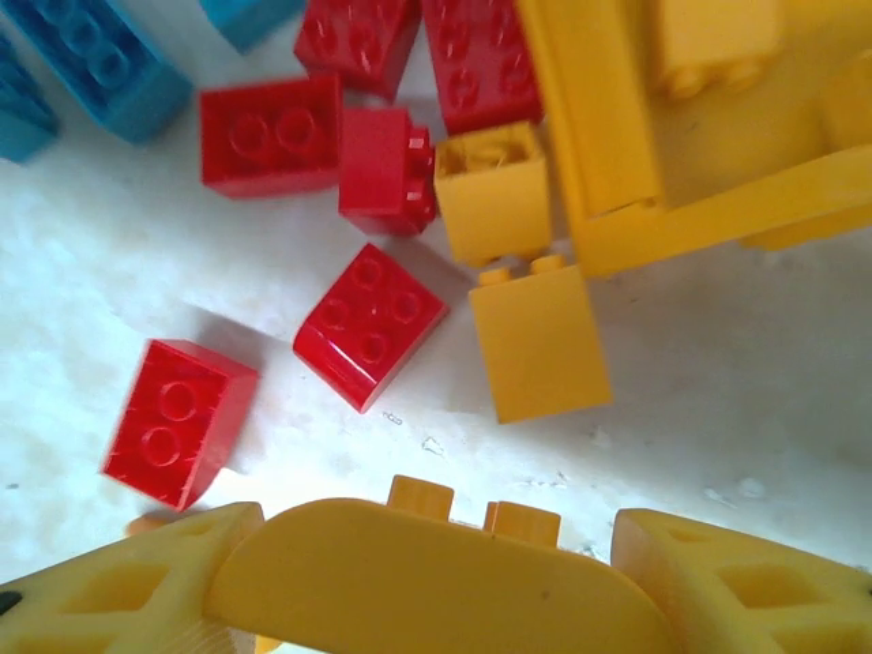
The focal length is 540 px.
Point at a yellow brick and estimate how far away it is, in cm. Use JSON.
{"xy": [492, 170], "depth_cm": 15.1}
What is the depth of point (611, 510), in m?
0.173
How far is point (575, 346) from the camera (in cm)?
14.5
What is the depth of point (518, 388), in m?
0.147
